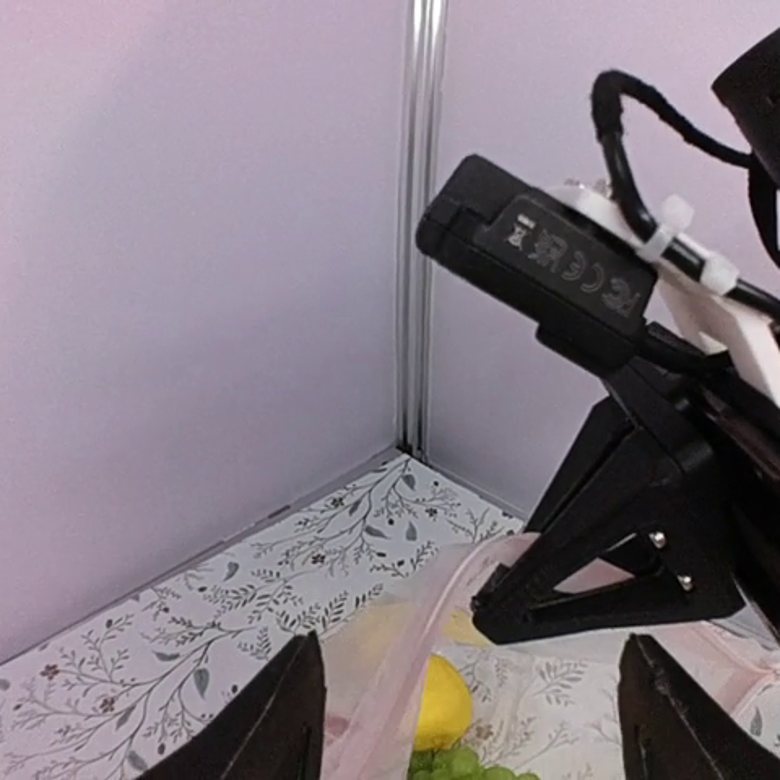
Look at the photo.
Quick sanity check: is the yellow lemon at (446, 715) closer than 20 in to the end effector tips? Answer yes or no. yes
